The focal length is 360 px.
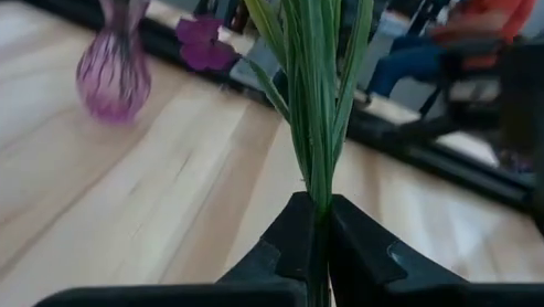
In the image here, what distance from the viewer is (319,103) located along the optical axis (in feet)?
0.32

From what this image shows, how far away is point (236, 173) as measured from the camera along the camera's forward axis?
0.33m

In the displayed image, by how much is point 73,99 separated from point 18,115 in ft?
0.16

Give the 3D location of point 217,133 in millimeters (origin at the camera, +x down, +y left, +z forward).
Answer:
(-21, 56, 374)

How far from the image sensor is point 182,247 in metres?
0.25

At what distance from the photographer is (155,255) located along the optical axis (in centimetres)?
24.2

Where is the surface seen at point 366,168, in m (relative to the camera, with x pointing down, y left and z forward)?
(0.017, -0.112, 0.418)

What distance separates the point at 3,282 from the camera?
0.654 ft

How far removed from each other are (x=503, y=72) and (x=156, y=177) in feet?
0.82

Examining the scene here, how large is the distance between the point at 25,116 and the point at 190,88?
16.9 centimetres

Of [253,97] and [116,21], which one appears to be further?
[253,97]

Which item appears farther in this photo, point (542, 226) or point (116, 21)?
point (542, 226)

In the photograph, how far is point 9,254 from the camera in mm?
211

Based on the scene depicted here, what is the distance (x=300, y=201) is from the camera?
0.10 metres

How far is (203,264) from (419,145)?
0.35 m

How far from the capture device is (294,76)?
0.10 meters

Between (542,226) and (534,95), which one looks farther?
(542,226)

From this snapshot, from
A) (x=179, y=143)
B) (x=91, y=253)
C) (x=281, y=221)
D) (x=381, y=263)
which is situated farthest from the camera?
(x=179, y=143)

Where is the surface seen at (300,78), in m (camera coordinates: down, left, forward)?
(-0.021, -0.008, 0.099)

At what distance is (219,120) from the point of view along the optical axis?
0.39 metres

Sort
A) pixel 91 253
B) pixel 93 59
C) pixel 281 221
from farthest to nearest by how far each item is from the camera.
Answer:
pixel 93 59 > pixel 91 253 > pixel 281 221

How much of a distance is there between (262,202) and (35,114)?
0.20 meters

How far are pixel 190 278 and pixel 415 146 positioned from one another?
0.35 metres
